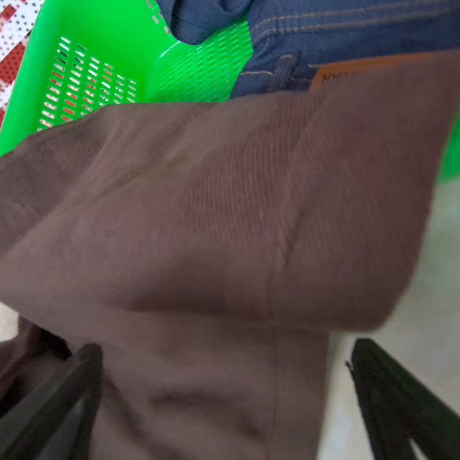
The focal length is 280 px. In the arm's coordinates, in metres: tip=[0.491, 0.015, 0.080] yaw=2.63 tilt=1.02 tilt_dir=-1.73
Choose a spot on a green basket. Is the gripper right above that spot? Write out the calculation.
Green basket: at (104, 55)
Going straight down, the gripper lands at: (285, 364)
Error right in the picture ≈ -0.127 m
Error up in the picture ≈ 0.232 m
Picture right, in the arm's axes = (cos(yaw), sin(yaw)) = (cos(2.63), sin(2.63)) = (-0.872, 0.490)
Picture up, in the arm's axes = (-sin(yaw), cos(yaw)) = (-0.490, -0.872)
Move = error right * picture right + error up * picture up = -0.127 * (-0.872, 0.490) + 0.232 * (-0.490, -0.872) = (-0.003, -0.265) m
Target = tip + move = (0.491, 0.015) + (-0.003, -0.265) = (0.488, -0.250) m
Length of the move = sqrt((-0.003)^2 + (-0.265)^2) = 0.265 m
Lined up (within 0.02 m)? 0.265 >= 0.02, so no
